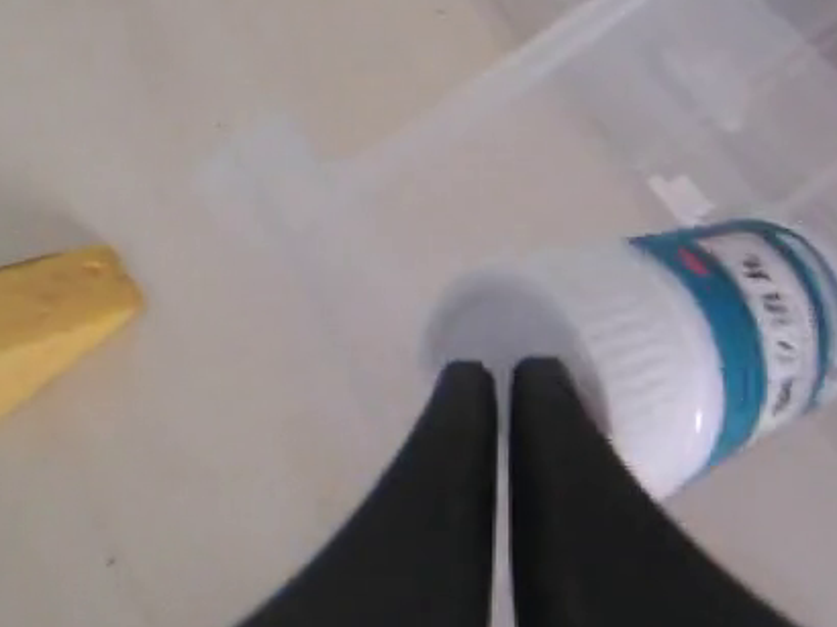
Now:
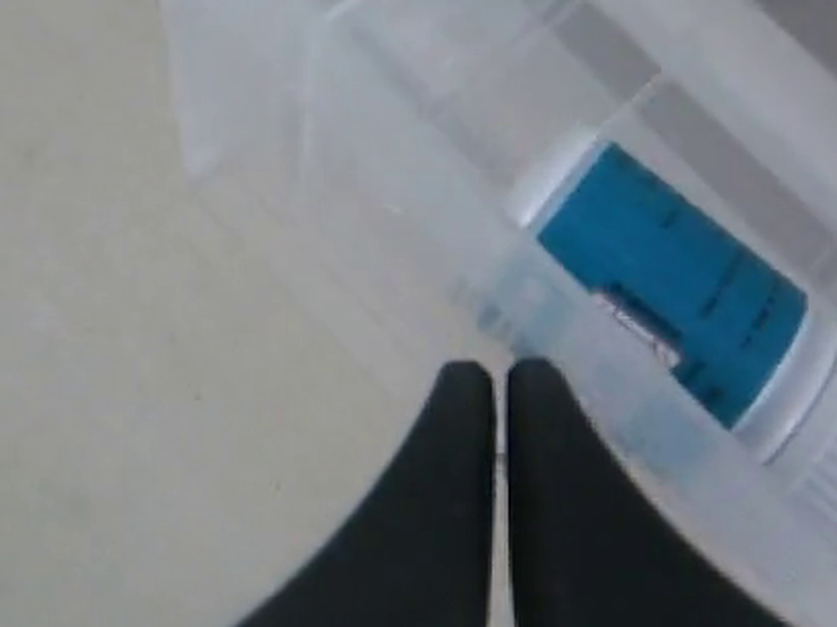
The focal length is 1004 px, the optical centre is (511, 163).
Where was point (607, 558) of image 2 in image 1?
on the gripper
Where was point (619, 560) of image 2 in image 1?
on the gripper
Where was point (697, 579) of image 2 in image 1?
on the gripper
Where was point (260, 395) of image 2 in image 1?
hidden
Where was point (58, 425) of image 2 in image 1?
[403, 399]
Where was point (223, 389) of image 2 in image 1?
hidden
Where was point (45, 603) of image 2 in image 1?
hidden
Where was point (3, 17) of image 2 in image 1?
[388, 64]
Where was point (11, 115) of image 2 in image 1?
[388, 142]
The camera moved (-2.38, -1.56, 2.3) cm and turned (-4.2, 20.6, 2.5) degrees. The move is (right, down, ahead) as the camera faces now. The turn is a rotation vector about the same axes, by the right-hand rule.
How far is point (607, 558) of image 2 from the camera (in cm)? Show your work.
Same point in image 1: it moves with the camera, so can't triangulate
Depth ≈ 7.6 cm
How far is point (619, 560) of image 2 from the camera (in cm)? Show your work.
Same point in image 1: it moves with the camera, so can't triangulate
Depth ≈ 7.5 cm
